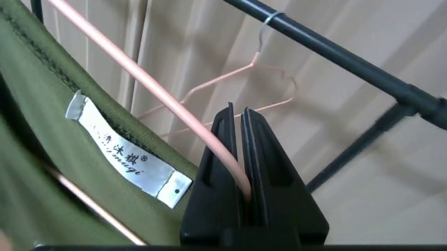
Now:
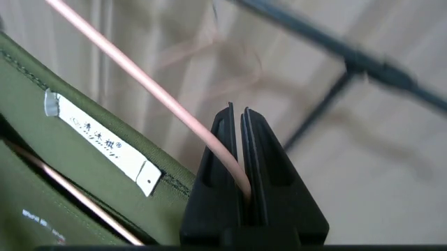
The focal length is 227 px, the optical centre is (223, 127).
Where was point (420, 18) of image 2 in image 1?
out of view
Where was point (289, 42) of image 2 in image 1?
[325, 67]
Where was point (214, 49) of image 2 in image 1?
[248, 72]
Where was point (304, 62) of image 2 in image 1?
[339, 87]
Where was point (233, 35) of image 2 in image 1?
[267, 58]
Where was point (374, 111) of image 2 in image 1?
[413, 140]
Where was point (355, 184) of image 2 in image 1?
[387, 214]
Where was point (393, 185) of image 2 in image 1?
[432, 219]
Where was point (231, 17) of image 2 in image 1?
[266, 41]
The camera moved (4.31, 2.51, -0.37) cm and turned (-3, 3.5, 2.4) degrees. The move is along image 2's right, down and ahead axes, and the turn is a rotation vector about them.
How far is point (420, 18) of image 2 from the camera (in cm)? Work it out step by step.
Same point in image 1: out of view, so can't triangulate
Depth by eye ≈ 42.7 cm
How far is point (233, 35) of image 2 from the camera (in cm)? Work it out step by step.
Same point in image 1: (267, 58)
Lens distortion: small
With the camera's turn undone = (267, 58) rotated by (3, -3.5, -2.4) degrees = (250, 44)
Shift in x = 250 − 233 = 17 px
Pixels from centre = 250 − 223 = 27 px
Depth = (focal length × move right − pixels from centre × move ahead) ÷ shift = (227 × 4.31 − 27 × (-0.37)) ÷ 17 = (978.37 − (-9.99)) ÷ 17 = 988.36 ÷ 17 = 58.1 cm
